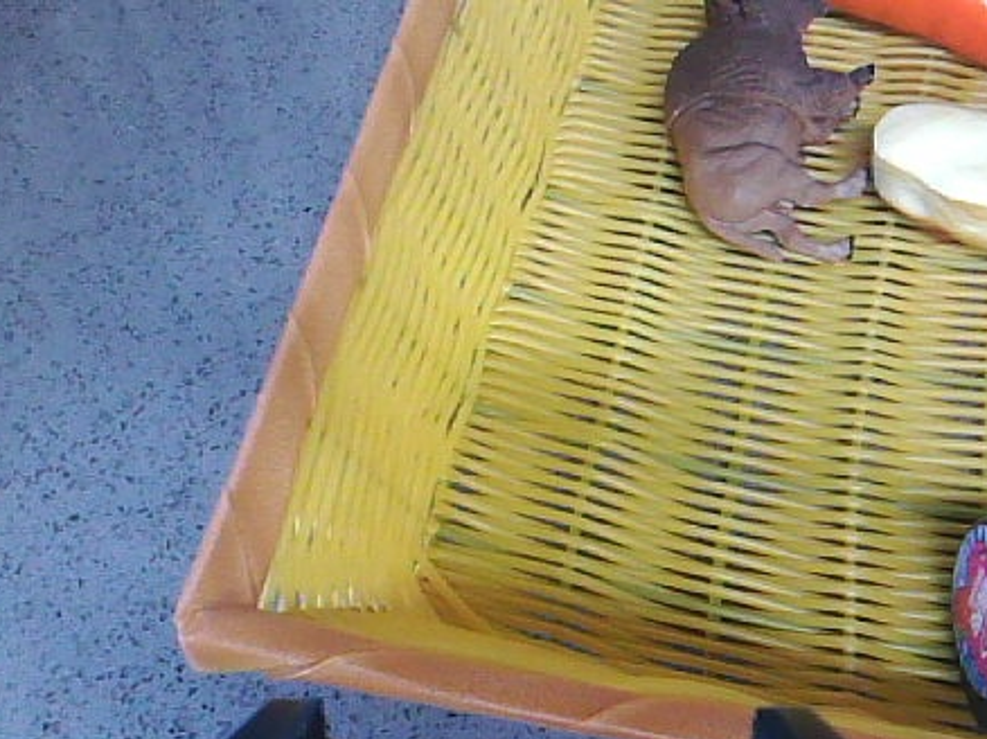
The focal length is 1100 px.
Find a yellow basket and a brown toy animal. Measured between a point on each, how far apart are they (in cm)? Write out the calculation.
Yellow basket: pixel (587, 467), depth ≈ 26.9 cm
Brown toy animal: pixel (749, 100), depth ≈ 28.8 cm
Offset in the image plane ≈ 10.5 cm
Depth offset = 28.8 − 26.9 = 1.9 cm
Straight-line distance = √(offset in the image plane² + depth offset²) = √(10.5² + 1.9²) = 10.7 cm
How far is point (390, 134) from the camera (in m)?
0.24
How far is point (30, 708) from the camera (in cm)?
25.8
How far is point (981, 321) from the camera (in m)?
0.28
